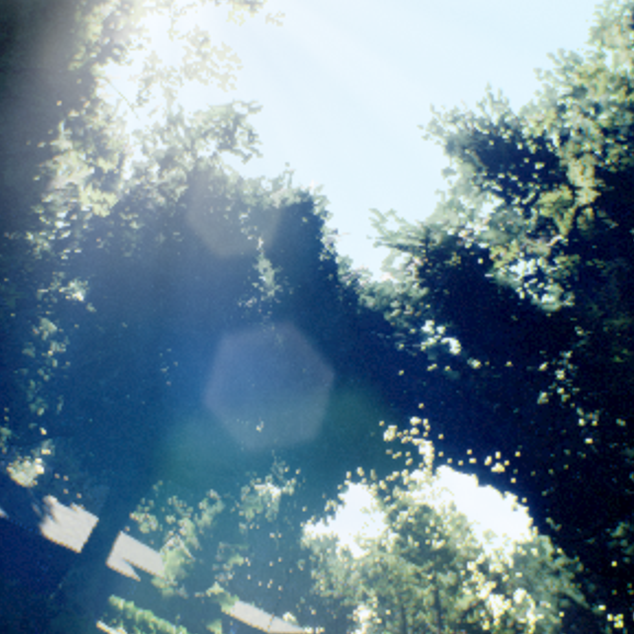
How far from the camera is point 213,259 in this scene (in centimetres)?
3771

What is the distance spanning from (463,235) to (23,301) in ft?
74.8

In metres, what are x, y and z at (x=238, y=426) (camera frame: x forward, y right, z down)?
(35.31, -4.07, 5.47)

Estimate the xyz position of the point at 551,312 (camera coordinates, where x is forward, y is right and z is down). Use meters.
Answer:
(25.66, 8.15, -0.21)

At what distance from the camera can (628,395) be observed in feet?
86.0

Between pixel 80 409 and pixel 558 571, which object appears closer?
pixel 80 409

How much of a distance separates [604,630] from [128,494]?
24.8 m

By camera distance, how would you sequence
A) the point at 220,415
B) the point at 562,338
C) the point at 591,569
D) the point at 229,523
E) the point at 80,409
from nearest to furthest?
the point at 562,338 < the point at 80,409 < the point at 220,415 < the point at 591,569 < the point at 229,523

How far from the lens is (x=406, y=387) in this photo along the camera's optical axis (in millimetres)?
35540

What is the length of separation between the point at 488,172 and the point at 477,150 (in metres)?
1.75

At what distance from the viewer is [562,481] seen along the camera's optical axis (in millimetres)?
29715

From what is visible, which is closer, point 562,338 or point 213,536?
point 562,338

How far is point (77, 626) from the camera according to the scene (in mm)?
21527

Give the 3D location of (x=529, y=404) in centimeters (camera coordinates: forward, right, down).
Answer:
(2660, 762, 314)

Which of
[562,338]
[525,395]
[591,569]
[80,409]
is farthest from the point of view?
[591,569]

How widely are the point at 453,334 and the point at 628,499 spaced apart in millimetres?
11206

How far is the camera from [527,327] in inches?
1159

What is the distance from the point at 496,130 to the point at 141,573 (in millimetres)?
51857

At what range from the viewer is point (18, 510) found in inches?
1581

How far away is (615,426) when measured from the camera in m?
23.6

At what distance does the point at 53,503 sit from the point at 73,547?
21.1ft

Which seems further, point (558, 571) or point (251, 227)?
point (558, 571)

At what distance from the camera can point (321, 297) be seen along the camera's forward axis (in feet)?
124
